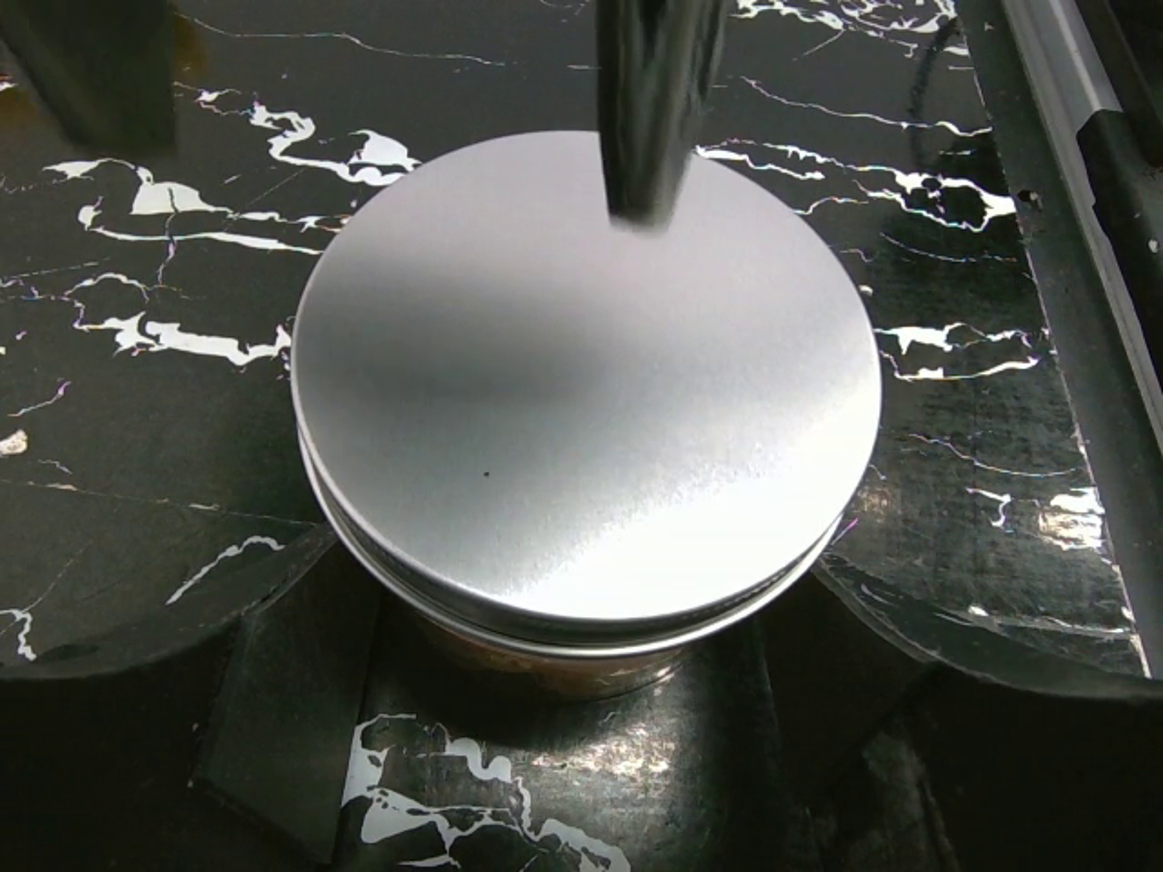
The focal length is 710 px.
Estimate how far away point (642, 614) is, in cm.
8.2
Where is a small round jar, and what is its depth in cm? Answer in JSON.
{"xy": [587, 431], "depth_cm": 9.1}
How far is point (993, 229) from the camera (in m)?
0.22
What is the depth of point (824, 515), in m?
0.09
